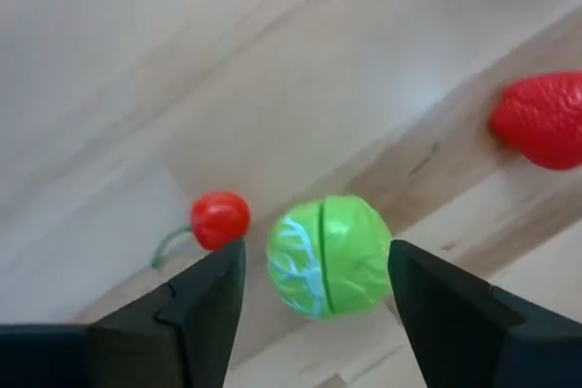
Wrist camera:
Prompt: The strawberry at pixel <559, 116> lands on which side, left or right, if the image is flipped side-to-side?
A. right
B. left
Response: B

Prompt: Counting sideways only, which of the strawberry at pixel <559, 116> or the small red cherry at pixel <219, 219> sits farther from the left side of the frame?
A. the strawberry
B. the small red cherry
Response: A

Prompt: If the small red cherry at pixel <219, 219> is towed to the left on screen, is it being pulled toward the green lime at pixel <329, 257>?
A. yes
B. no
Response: B

